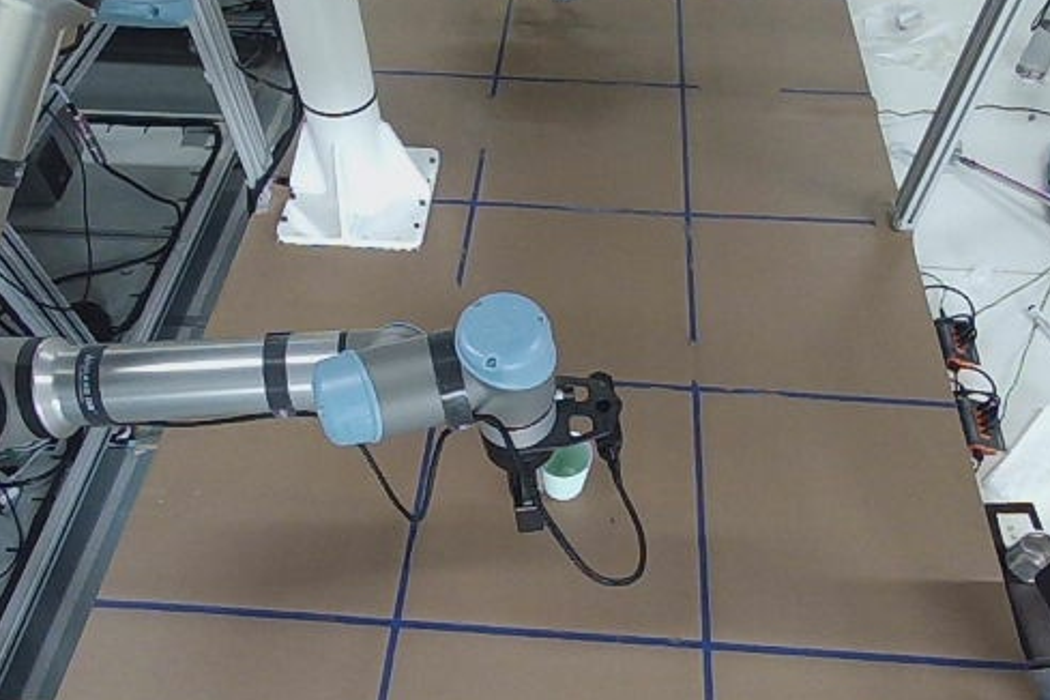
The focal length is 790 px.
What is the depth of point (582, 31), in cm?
181.9
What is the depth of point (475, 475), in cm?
114.8
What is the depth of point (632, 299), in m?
1.35
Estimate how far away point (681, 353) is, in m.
1.28
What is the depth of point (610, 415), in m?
0.75
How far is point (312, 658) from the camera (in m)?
1.00
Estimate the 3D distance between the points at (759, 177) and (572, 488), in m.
0.79
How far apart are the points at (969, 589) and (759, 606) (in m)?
0.29
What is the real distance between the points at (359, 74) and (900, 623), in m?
1.12
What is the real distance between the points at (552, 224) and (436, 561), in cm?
67.8
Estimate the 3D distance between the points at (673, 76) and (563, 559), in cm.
115.1
